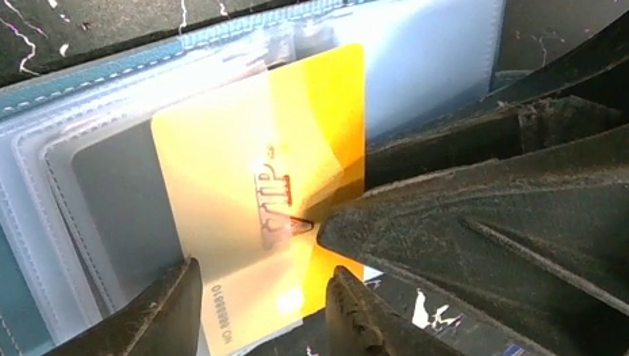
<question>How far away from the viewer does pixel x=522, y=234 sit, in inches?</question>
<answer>Maybe 5.5 inches.</answer>
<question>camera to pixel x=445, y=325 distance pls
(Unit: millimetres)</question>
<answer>I'd say 273 millimetres.</answer>
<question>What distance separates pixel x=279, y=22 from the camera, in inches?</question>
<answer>It's roughly 5.4 inches from the lens.</answer>
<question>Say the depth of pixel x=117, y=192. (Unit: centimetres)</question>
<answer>12.8 centimetres from the camera.</answer>
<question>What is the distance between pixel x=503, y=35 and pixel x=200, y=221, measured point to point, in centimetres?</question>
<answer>The distance is about 11.6 centimetres.</answer>
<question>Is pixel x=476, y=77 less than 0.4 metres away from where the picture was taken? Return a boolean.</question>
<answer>true</answer>
